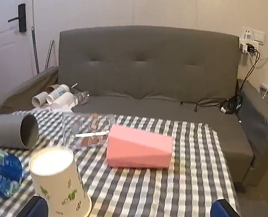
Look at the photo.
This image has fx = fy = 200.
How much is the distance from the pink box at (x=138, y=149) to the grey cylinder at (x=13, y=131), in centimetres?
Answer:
23.6 centimeters
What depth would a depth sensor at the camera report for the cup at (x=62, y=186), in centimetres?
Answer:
18.1 centimeters
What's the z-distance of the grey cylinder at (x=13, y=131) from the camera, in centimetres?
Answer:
31.5 centimeters
